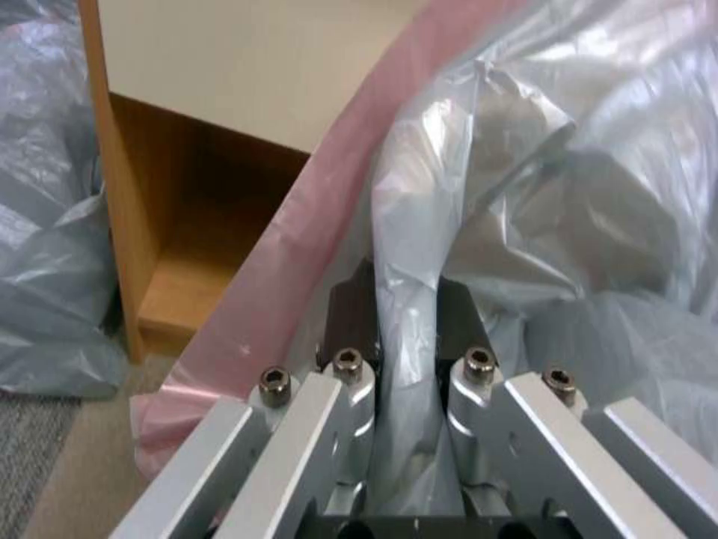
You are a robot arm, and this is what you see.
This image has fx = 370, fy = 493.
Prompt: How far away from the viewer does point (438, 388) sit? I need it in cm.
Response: 10.1 centimeters

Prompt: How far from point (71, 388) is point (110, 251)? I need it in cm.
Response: 11.6 centimeters

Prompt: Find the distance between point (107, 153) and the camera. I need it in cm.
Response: 31.2 centimeters

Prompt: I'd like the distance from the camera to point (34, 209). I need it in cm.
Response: 35.8 centimeters

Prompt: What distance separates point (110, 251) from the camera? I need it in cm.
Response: 40.6 centimeters

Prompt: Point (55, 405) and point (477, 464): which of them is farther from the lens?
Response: point (55, 405)

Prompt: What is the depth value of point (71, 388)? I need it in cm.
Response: 38.7 centimeters

